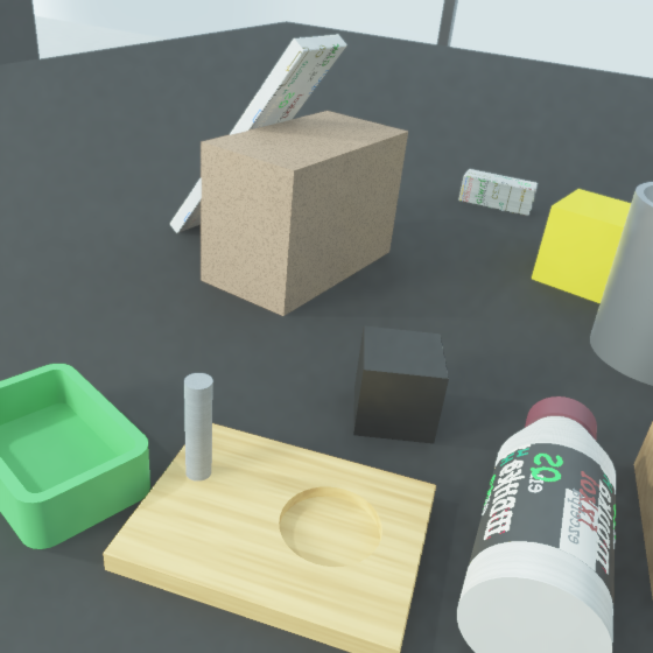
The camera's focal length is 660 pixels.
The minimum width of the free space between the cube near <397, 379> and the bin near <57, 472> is 9.5cm.
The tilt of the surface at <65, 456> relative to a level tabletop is 0 deg.
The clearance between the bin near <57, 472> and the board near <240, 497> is 0.5cm.
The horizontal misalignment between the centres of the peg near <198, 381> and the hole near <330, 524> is 5.9cm.
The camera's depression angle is 31 deg.
